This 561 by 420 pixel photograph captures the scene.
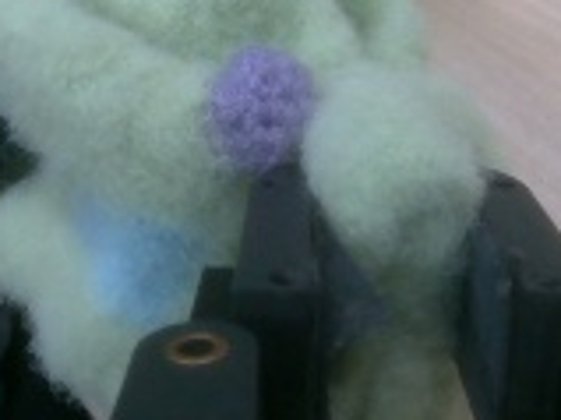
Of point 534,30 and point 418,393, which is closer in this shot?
point 418,393

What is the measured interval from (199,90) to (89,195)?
0.75 inches

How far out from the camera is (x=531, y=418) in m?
0.075

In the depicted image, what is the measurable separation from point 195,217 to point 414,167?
0.090 ft

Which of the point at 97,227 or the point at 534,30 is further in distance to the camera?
the point at 534,30

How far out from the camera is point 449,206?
0.085 metres

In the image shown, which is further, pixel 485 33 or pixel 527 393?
pixel 485 33

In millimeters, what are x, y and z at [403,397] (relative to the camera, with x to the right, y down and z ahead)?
(15, 23, 95)

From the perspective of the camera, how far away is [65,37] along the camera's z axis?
90 millimetres

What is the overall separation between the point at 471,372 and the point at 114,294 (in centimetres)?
4.4

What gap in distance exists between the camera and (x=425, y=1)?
19.2cm

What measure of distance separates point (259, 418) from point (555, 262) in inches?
1.32

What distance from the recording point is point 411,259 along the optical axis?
0.086m

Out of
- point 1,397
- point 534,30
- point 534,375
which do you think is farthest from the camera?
point 1,397

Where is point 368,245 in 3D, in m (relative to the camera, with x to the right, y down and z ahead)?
(0.010, 0.004, 0.085)

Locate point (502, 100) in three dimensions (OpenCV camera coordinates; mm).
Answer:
(50, -25, 170)

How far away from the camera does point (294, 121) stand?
90mm

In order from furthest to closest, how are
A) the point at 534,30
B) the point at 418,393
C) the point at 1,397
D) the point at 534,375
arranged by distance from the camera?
the point at 1,397
the point at 534,30
the point at 418,393
the point at 534,375

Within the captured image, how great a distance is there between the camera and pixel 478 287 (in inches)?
3.30

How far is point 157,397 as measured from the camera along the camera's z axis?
6.2 cm

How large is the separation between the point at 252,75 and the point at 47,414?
0.214m

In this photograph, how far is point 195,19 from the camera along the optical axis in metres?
0.098
